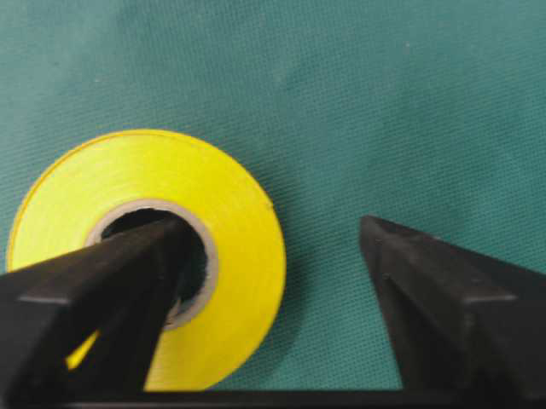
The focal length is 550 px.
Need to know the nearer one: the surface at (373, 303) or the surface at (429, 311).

the surface at (429, 311)

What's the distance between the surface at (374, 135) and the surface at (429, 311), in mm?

approximately 80 mm

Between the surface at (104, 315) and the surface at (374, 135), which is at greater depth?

the surface at (374, 135)

